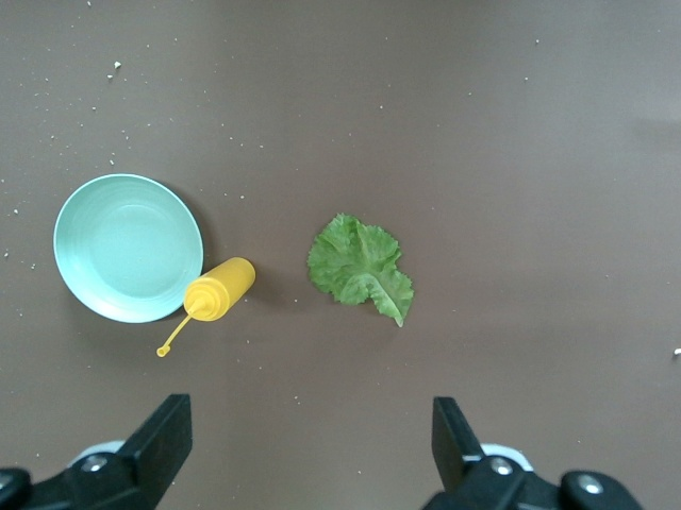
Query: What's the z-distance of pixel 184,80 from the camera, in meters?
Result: 0.524 m.
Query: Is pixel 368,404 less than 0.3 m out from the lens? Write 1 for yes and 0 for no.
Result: 0
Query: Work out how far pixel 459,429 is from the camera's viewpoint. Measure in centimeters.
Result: 12.3 cm.
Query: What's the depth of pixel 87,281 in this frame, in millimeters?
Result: 556 mm.
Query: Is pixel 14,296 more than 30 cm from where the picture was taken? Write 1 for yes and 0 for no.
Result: 1
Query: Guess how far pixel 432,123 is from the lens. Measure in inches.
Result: 20.8 in.
